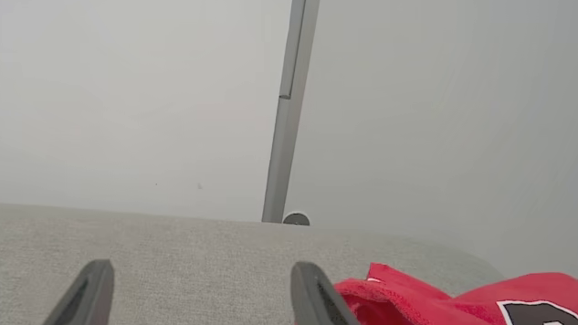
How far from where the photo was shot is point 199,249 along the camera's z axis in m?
0.380

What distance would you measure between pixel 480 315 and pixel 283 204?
45.1 cm

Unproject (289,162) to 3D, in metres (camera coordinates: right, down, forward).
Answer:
(-0.002, 0.001, 0.703)

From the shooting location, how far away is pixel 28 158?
596 mm

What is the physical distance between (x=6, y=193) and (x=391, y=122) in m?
0.588

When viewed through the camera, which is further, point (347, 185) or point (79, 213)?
point (347, 185)

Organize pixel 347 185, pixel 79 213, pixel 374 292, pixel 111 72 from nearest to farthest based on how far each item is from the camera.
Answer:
pixel 374 292, pixel 79 213, pixel 111 72, pixel 347 185

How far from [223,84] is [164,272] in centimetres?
33.3

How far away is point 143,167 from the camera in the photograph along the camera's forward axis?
0.633m

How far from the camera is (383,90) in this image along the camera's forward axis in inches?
27.51

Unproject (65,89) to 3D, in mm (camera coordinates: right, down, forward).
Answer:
(-302, -102, 573)

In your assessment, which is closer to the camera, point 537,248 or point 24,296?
point 24,296

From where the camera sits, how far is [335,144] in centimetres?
71.9

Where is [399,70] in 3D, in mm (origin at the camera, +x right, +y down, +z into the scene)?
(151, -128, 692)

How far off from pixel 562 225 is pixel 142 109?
28.05 inches

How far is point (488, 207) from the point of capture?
2.635ft

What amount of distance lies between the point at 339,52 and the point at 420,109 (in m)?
0.154

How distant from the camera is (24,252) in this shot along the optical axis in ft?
1.075

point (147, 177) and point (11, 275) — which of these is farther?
point (147, 177)

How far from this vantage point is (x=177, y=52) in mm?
584

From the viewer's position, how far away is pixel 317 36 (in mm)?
650

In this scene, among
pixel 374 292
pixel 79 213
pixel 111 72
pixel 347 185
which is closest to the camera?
pixel 374 292

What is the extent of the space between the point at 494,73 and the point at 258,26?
35.1 centimetres
